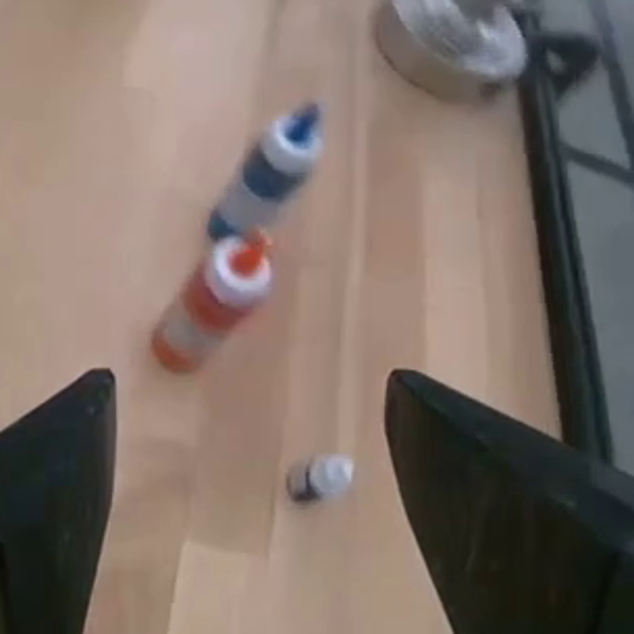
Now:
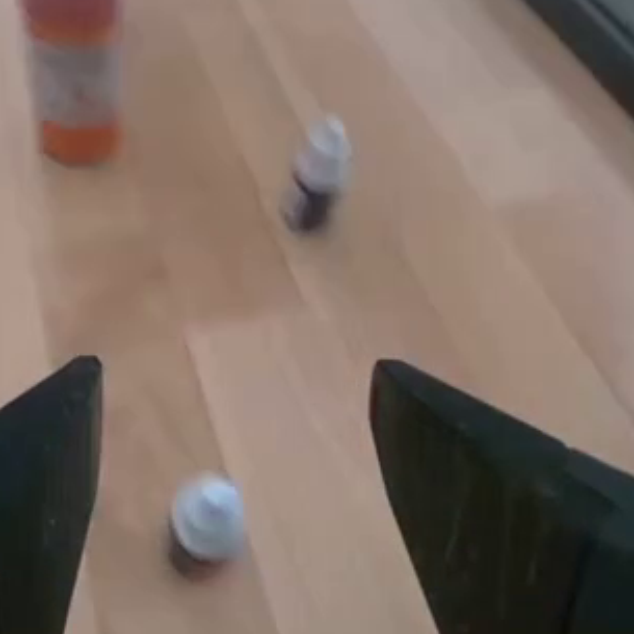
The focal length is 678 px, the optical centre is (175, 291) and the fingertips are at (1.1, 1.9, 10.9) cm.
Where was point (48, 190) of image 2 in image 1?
[139, 378]
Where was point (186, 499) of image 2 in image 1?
out of view
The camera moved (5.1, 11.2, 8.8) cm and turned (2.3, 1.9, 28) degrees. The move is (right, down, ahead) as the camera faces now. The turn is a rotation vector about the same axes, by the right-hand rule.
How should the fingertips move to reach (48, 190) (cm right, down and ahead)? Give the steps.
Same point in image 1: (139, 378)
Lens distortion: small
Corrected for the turn = (139, 378) rotated by (-2.3, -1.9, -28) degrees = (169, 417)
Parallax in y = 417 - 190 = 227 px
Pixels from centre = 417 - 291 = 126 px
Depth = (focal length * move down - pixels from centre * move ahead) / parallax = (678 * 11.2 - 126 * 8.8) / 227 = (7593.6 - 1108.8) / 227 = 6484.8 / 227 = 28.6 cm
Right of the camera = (x - centre x) * depth / focal length = (48 - 175) * 28.6 / 678 = -5.4 cm
Down from the camera = (y - centre y) * depth / focal length = (190 - 291) * 28.6 / 678 = -4.3 cm
From the fingertips = (right, down, depth) - fingertips = (-5.4, -4.3, 28.6) - (1.1, 1.9, 10.9) = (-6.5, -6.2, 17.7) cm
Would the fingertips close on that exact spot? no
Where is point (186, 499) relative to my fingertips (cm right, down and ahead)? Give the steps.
Same point in image 1: out of view, so can't triangulate
Estimated depth ≈ 16.9 cm
Right of the camera = (x - centre x) * depth / focal length = (186 - 175) * 16.9 / 678 = 0.3 cm
Down from the camera = (y - centre y) * depth / focal length = (499 - 291) * 16.9 / 678 = 5.2 cm
From the fingertips = (right, down, depth) - fingertips = (0.3, 5.2, 16.9) - (1.1, 1.9, 10.9) = (-0.8, 3.3, 6.0) cm
Would the fingertips close on that exact spot? no
